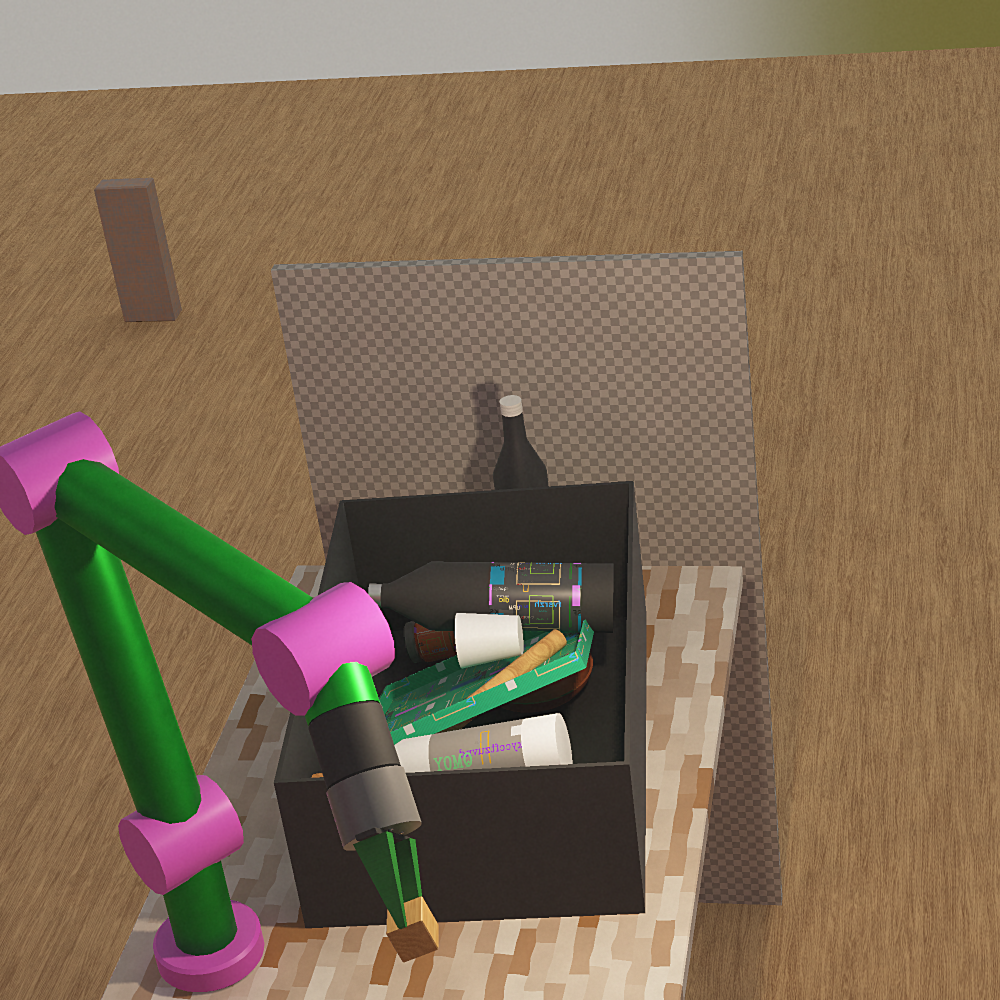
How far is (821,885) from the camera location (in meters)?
3.623

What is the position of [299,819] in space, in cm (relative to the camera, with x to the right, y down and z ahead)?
(-22.7, 36.2, 242.4)

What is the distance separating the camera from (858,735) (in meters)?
3.952

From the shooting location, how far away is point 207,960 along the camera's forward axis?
95.82 inches

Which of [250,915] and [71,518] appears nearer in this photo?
[71,518]

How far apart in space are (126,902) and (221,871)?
1446 mm

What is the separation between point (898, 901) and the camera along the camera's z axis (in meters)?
3.568

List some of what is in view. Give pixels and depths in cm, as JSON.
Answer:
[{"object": "bottle", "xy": [505, 594], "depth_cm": 267.6}]

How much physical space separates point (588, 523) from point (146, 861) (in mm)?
823

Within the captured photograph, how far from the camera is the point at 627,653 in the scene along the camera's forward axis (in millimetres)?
2529

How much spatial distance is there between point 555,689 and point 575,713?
0.186ft

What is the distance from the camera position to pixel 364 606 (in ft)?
6.814

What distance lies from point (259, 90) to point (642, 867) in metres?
5.207

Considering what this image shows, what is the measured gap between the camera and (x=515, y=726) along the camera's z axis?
243.0 cm

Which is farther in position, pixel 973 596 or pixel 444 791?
pixel 973 596

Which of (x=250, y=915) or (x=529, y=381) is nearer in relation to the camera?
(x=250, y=915)

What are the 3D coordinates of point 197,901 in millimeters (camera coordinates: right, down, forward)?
(-340, 451, 2400)

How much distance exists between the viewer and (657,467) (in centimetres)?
317.4
